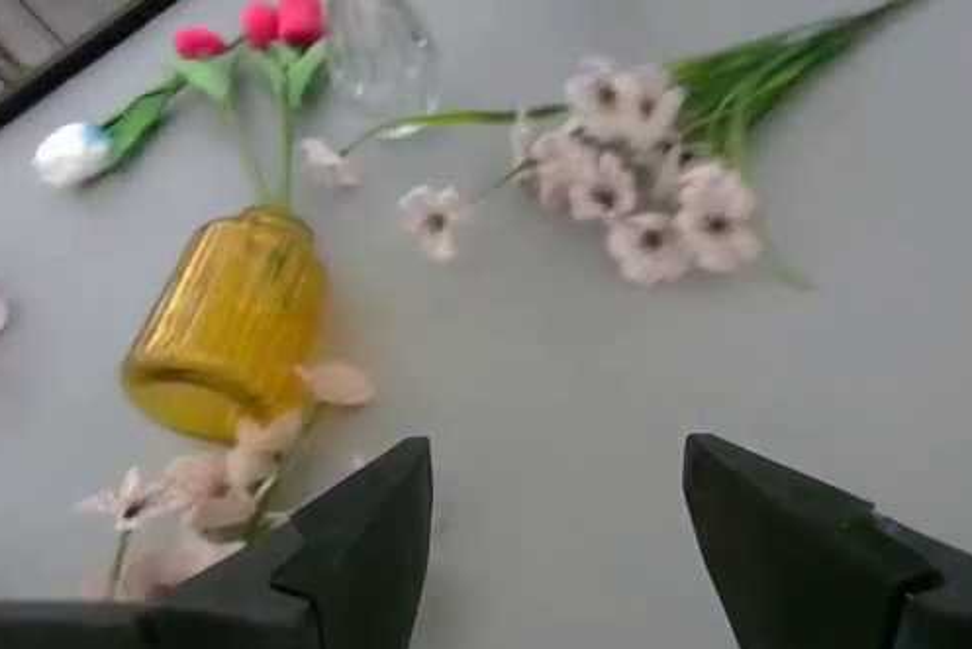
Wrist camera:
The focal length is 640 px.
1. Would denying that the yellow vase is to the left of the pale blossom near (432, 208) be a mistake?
Yes
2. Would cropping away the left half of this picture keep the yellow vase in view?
No
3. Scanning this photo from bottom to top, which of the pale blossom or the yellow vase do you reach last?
The pale blossom
